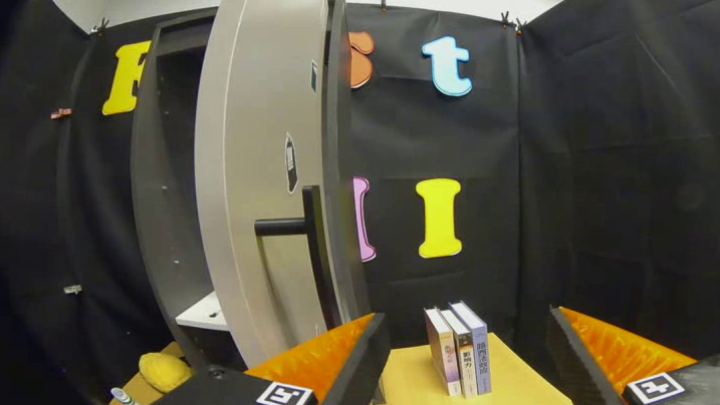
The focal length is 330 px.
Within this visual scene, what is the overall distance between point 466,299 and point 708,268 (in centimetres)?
83.3

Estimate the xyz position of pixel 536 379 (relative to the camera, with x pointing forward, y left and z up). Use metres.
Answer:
(0.592, -0.377, -0.512)

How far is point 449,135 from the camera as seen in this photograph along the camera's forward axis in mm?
1051

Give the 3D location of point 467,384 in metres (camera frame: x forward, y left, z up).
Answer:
(0.599, -0.200, -0.478)

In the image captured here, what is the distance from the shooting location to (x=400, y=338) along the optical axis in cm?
108.9

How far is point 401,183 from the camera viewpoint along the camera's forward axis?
1.051 meters

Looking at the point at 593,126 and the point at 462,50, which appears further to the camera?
the point at 462,50

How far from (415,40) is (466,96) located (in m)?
0.309

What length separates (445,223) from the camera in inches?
42.13

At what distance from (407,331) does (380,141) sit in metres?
0.765

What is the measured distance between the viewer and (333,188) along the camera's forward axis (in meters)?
0.469

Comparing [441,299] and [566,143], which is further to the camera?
[441,299]

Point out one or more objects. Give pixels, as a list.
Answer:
- open cabinet door [258, 153]

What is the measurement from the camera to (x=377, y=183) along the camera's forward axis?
1.046 m

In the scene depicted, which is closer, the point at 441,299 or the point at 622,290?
the point at 622,290

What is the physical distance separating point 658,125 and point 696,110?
0.378 feet

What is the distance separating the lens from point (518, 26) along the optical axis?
1.041 m

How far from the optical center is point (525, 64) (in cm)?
99.7
